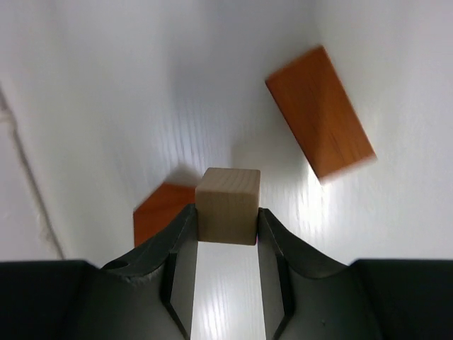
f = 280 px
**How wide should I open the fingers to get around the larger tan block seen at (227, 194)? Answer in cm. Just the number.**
2.9

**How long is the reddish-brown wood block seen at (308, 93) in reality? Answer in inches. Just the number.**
2.2

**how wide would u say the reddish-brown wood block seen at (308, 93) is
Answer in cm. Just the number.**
2.9

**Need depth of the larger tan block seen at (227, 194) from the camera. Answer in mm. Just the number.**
128

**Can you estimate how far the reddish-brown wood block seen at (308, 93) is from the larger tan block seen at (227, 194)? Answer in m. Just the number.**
0.060

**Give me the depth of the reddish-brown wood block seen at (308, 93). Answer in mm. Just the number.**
128

